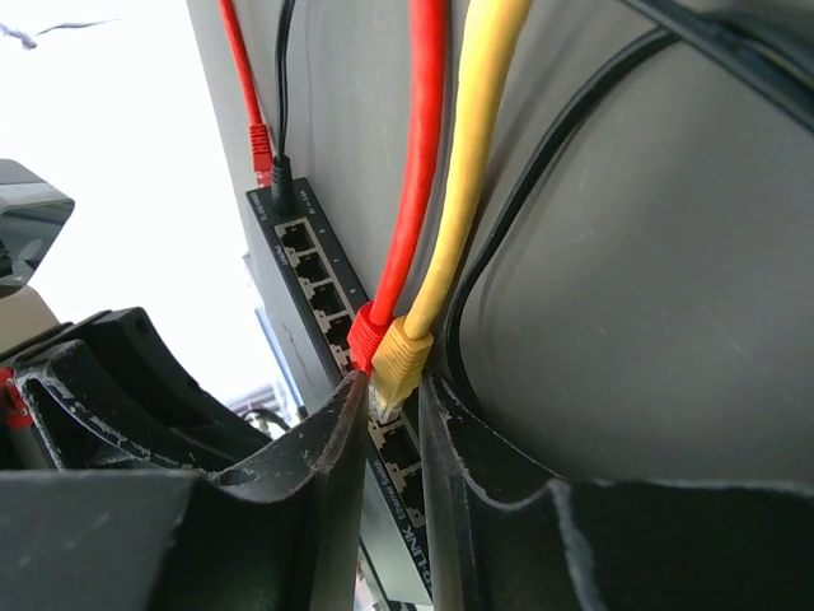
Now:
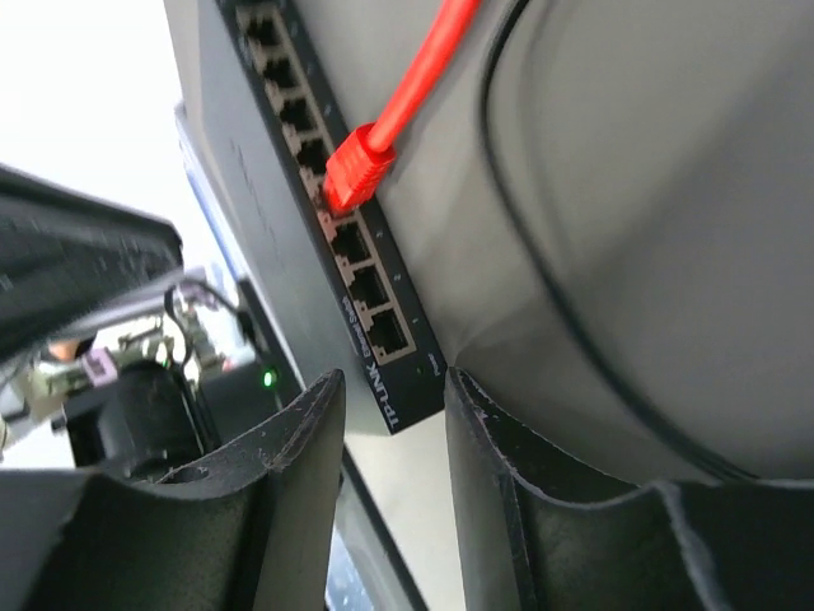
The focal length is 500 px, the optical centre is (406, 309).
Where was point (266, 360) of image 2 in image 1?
hidden
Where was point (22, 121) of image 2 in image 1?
[123, 282]
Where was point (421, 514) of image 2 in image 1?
out of view
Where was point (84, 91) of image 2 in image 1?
[172, 252]
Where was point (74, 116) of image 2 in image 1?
[163, 273]
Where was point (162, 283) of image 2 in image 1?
hidden
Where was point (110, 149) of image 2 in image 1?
[191, 295]
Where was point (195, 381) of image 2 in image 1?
hidden
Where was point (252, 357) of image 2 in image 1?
hidden
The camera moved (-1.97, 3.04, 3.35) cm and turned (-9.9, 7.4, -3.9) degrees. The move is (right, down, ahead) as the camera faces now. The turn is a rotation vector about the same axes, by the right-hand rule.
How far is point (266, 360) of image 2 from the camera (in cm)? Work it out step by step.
Same point in image 1: hidden, so can't triangulate
Depth ≈ 41.1 cm
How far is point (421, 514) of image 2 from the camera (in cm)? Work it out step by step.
Same point in image 1: out of view, so can't triangulate
Depth ≈ 22.9 cm
